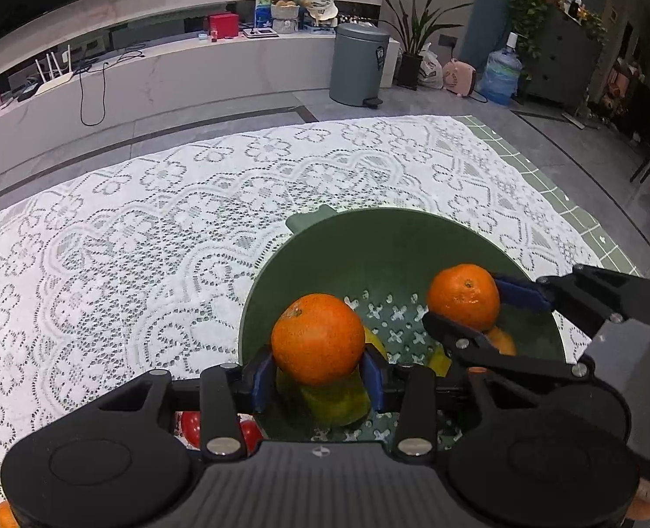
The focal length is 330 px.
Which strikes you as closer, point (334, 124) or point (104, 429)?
point (104, 429)

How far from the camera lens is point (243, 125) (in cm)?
126.2

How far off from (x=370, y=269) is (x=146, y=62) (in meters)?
1.49

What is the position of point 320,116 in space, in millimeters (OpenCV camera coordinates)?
(-18, -662, 1362)

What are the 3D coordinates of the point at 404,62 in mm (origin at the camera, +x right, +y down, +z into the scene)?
(479, -1214, 1651)

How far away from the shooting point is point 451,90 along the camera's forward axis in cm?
185.8

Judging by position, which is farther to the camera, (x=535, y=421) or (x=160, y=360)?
(x=160, y=360)

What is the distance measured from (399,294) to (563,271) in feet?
0.79

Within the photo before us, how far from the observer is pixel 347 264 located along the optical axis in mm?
233

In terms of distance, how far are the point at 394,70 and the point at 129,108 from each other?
4.735 ft

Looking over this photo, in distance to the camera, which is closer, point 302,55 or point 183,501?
point 183,501

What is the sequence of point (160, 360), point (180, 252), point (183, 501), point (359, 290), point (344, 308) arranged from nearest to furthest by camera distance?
1. point (183, 501)
2. point (344, 308)
3. point (160, 360)
4. point (359, 290)
5. point (180, 252)

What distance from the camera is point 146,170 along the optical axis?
1.185 feet

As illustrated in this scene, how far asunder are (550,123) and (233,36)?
2380 mm

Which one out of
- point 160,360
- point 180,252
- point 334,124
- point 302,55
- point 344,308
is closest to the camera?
point 344,308

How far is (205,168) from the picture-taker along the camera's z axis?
367mm

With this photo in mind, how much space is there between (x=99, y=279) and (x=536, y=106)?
3.21 meters

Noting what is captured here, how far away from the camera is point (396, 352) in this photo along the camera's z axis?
244 millimetres

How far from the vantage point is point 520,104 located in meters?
2.07

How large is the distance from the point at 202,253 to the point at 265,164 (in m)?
0.15

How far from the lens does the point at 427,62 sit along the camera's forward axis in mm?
1701

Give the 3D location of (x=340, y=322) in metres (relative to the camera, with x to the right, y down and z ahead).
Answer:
(0.006, 0.024, 0.132)

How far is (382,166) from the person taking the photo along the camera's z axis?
1.325ft
